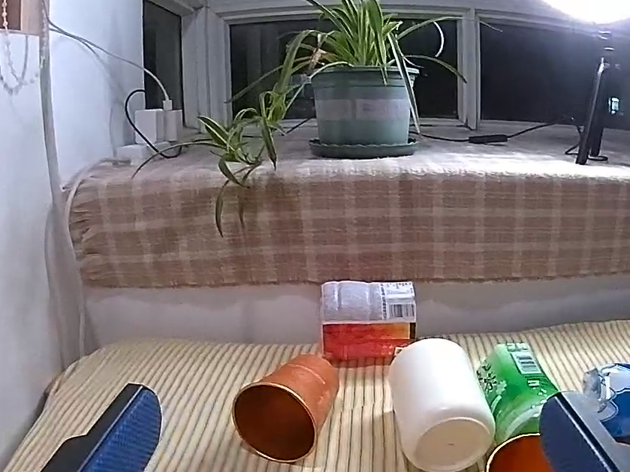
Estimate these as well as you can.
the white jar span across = 6.7 cm
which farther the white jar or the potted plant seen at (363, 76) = the potted plant
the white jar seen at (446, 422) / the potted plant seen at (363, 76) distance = 41.7 cm
